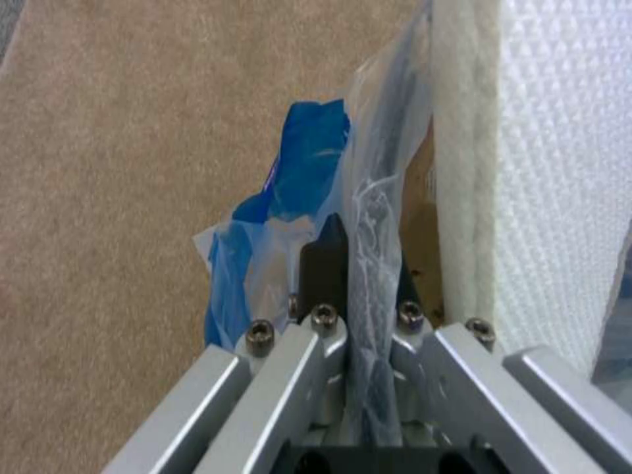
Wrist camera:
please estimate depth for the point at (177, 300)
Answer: 0.366 m, roughly.
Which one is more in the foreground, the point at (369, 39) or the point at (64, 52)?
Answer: The point at (64, 52).
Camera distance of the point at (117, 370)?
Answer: Somewhere near 0.329 m.
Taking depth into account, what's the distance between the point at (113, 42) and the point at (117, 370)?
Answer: Approximately 0.358 m.
